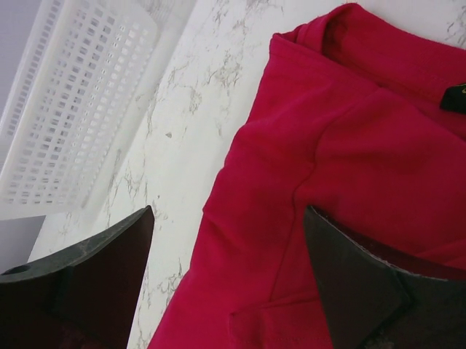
Operator: Which is in closer range of the fingertips, the small dark label or the cloth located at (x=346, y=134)?
Robot: Closer one's the cloth.
